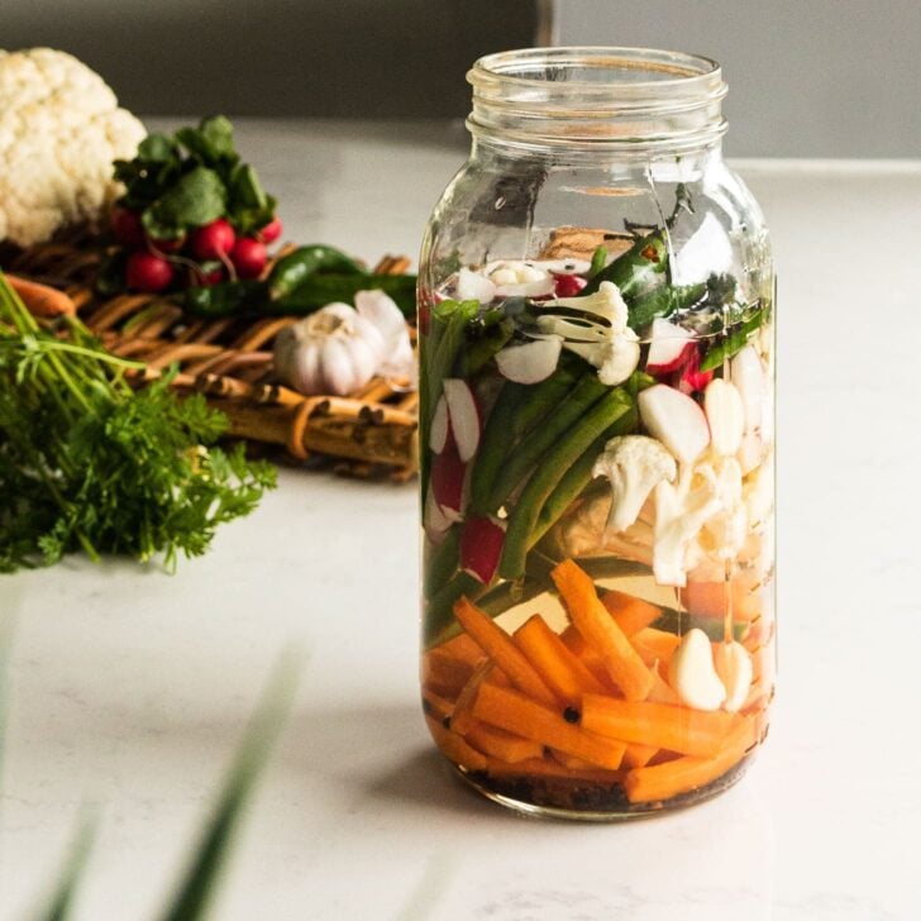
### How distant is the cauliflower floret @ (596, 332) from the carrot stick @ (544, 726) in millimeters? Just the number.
120

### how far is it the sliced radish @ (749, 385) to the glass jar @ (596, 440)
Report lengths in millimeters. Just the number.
56

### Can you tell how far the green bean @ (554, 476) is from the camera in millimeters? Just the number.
721

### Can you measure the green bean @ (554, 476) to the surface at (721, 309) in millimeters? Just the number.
72

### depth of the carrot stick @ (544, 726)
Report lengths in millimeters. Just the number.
734

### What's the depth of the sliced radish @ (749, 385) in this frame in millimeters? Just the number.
741

